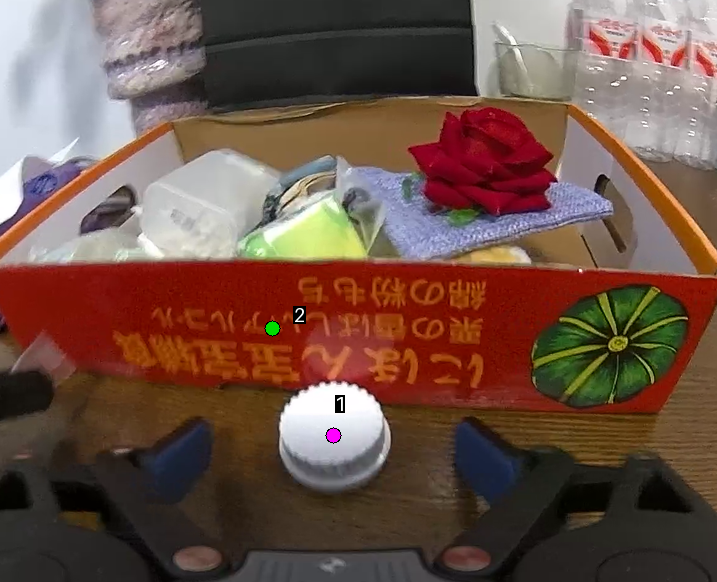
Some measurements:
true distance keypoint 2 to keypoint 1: 4.3 cm
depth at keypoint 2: 15.9 cm
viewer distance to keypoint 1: 15.1 cm
